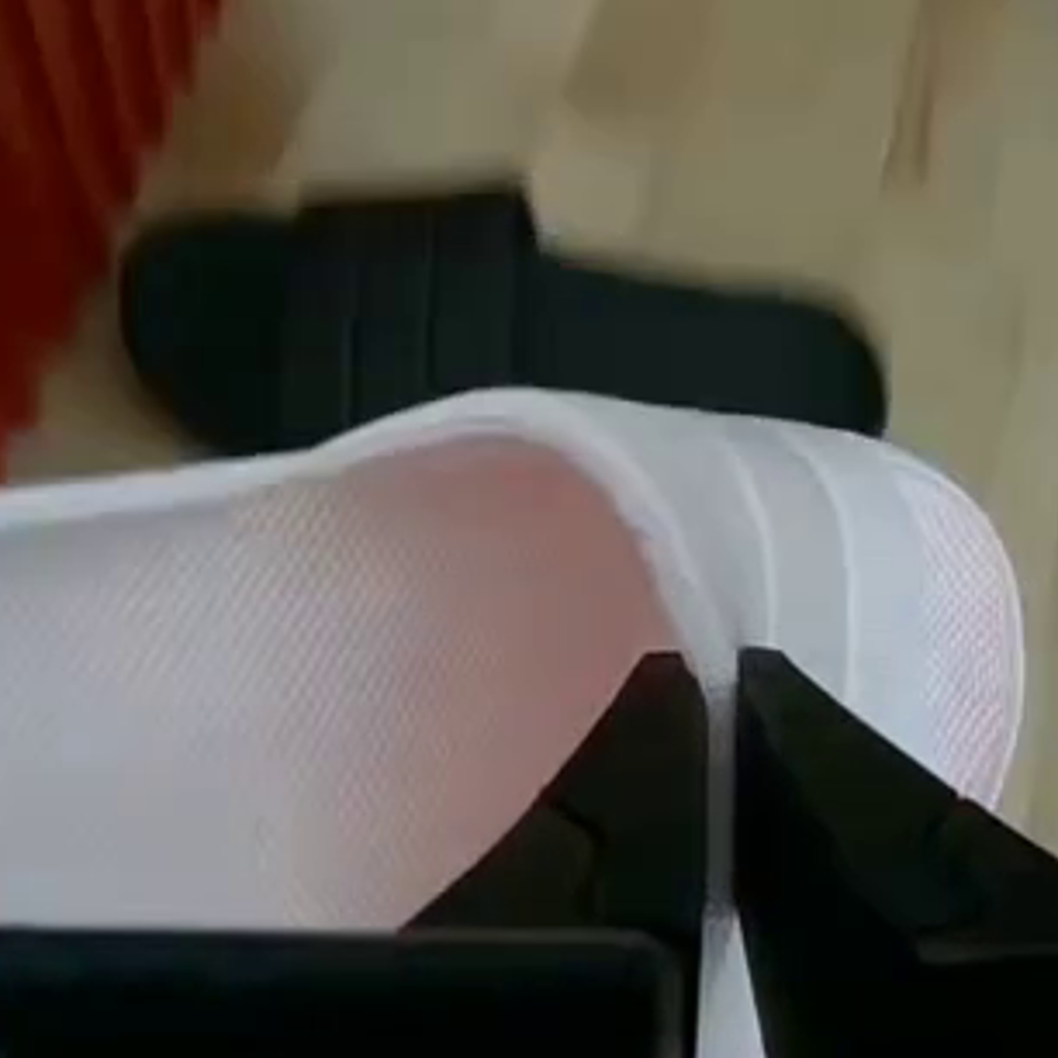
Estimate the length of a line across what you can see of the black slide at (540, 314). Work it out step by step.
True span ≈ 24.5 cm
Edge pixels: (122, 327), (817, 307)
Apparent span = √((817 - 122)² + (327 - 307)²) = 695 px
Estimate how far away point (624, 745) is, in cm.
8.1
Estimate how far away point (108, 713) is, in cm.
14.7
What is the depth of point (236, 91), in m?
0.445
